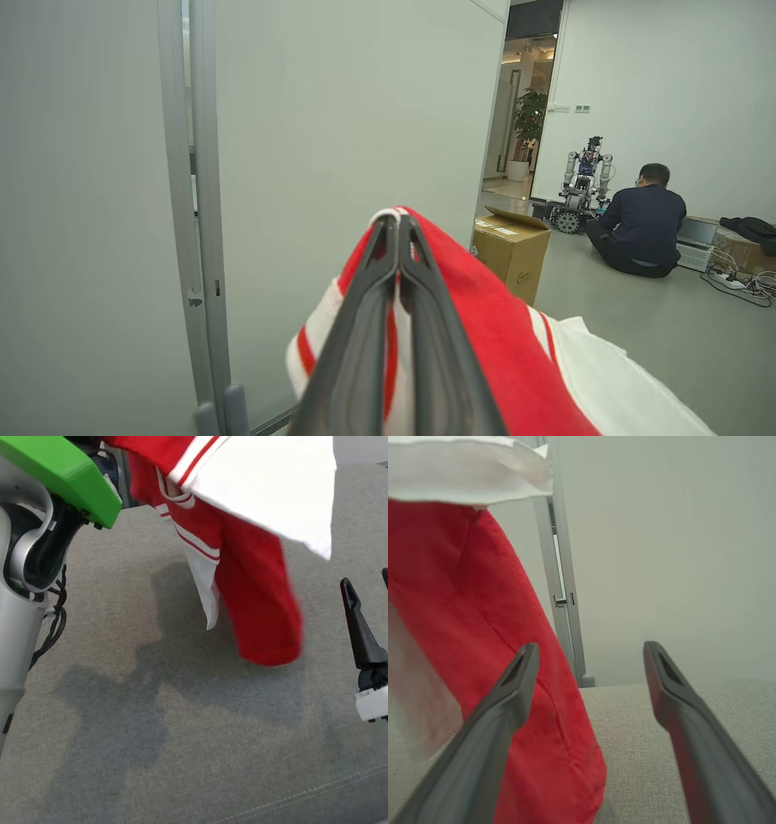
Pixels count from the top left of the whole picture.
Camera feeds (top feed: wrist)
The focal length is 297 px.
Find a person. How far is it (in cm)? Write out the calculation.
Location: (642, 225)
Edges: (609, 265), (680, 196)
Span in the image = sqrt((680 - 609)^2 + (265 - 196)^2) = 99 px
Actual span ≈ 57.2 cm
Depth = focal length * actual span / span in the image = 297 * 57.2 / 99 = 171.6 cm
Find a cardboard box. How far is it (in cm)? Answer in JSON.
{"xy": [512, 251], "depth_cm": 104.3}
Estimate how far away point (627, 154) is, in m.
2.357
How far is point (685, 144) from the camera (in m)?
2.131
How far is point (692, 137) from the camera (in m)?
2.104
